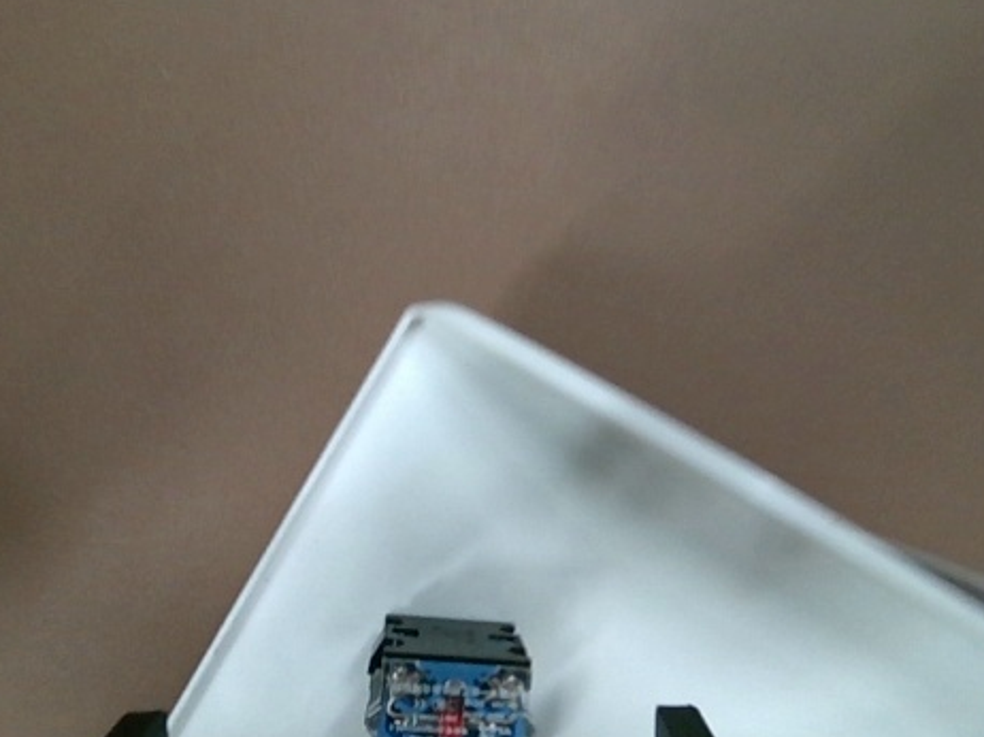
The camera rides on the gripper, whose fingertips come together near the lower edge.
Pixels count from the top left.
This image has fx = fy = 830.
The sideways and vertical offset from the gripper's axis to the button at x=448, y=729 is 0.01m to the right and 0.03m down.
